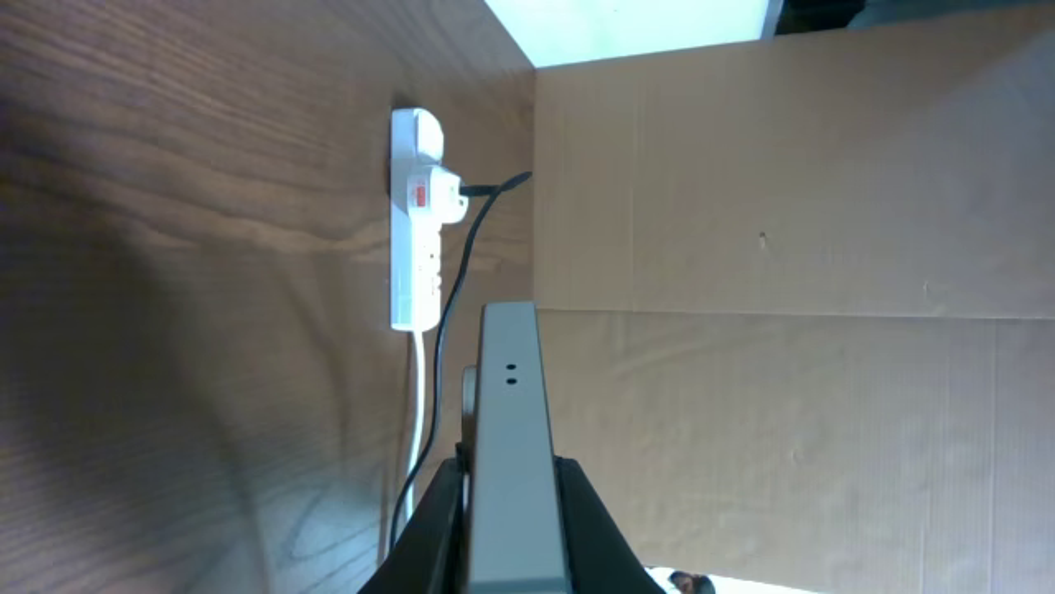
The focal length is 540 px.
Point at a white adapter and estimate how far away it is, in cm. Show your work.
Location: (431, 205)
Endpoints: (429, 113), (429, 329)
Size in pixels = 329 − 113 = 216 px
True size ≈ 20.7 cm
Distance = focal length × true size ÷ size in pixels = 540 × 20.7 ÷ 216 = 51.8 cm
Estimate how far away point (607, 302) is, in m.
0.856
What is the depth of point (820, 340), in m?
0.751
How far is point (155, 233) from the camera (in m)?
0.280
